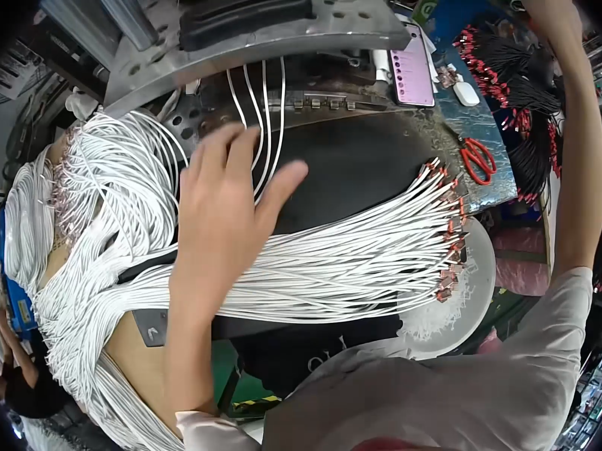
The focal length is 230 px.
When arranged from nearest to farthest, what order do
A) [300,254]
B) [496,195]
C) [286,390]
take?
1. [300,254]
2. [496,195]
3. [286,390]

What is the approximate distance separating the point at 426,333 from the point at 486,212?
76.9 centimetres

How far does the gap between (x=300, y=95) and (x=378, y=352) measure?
52.1cm

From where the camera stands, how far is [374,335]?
488 mm

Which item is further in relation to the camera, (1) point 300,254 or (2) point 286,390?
(2) point 286,390

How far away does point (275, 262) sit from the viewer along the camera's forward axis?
268 millimetres

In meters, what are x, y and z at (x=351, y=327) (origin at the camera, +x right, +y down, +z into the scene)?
(0.130, 0.261, 0.544)

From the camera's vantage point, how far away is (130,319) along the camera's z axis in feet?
0.915

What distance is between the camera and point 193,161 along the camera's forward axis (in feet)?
0.627

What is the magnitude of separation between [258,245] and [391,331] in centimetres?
46.3

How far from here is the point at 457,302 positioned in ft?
2.356

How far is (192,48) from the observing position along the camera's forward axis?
12.8 cm

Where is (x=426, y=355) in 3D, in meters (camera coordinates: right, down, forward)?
(0.450, 0.468, 0.647)

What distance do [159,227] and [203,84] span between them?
0.219 meters

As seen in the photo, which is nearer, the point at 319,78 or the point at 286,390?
the point at 319,78

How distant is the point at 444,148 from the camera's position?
30.3cm

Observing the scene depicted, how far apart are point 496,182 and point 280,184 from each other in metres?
0.394

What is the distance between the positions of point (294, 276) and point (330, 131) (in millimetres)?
204

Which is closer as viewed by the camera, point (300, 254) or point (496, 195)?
point (300, 254)

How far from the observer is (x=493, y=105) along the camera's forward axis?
390 millimetres

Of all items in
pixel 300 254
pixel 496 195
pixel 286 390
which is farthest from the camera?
pixel 286 390

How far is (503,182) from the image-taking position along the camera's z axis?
0.307 meters

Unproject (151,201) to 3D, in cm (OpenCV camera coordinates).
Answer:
(-16.6, -2.8, 21.6)
